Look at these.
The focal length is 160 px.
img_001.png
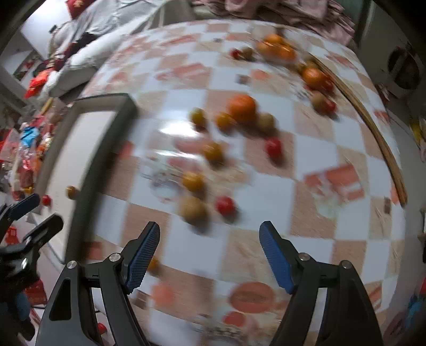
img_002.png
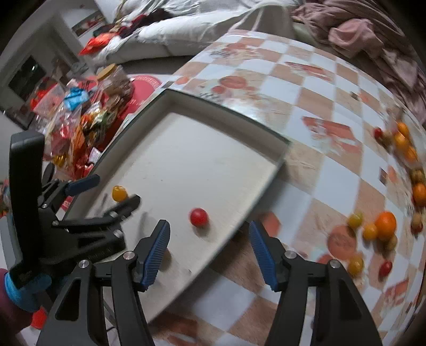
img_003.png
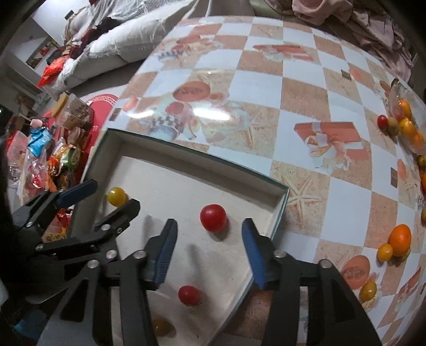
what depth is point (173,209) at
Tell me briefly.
Approximately 15.8 centimeters.
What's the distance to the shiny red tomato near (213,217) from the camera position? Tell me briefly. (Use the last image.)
Somewhere near 12.9 centimeters.
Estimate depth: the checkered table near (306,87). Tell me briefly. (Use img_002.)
Maybe 21.9 centimeters.
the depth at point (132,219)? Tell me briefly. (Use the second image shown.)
Depth: 19.4 centimeters.
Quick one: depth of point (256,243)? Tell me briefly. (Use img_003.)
Approximately 8.8 centimeters.
